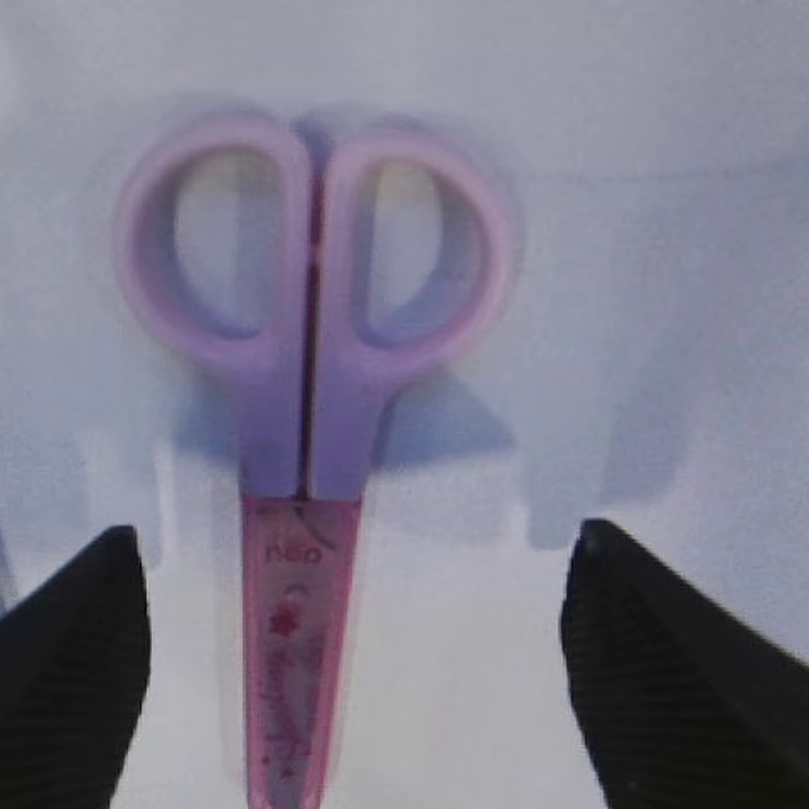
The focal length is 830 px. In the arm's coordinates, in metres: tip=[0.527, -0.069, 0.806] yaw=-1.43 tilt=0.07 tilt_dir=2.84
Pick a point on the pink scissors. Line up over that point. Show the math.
Pink scissors: pixel (309, 508)
Spot straight below the gripper: (353, 525)
Error right in the picture: about -0.007 m
Error up in the picture: about 0.003 m
Picture right, in the arm's axes = (cos(yaw), sin(yaw)) = (cos(-1.43), sin(-1.43)) = (0.140, -0.990)
Picture up, in the arm's axes = (-sin(yaw), cos(yaw)) = (0.990, 0.140)
Move = error right * picture right + error up * picture up = -0.007 * (0.140, -0.990) + 0.003 * (0.990, 0.140) = (0.002, 0.007) m
Target = tip + move = (0.527, -0.069) + (0.002, 0.007) = (0.529, -0.062) m
Distance to move = sqrt(0.002^2 + 0.007^2) = 0.007 m
Lined up before the move (within 0.02 m)? 0.007 < 0.02, so yes
